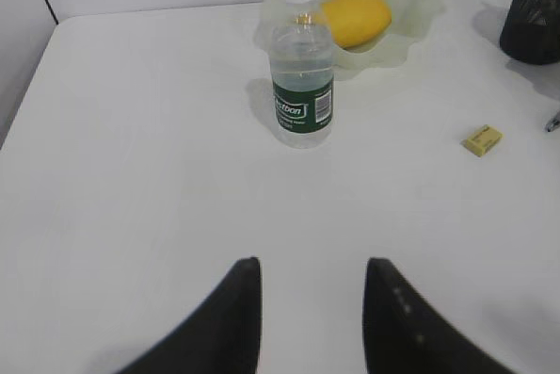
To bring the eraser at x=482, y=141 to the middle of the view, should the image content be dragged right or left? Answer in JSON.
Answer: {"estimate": "left"}
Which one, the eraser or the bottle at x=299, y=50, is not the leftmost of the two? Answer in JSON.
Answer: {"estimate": "the eraser"}
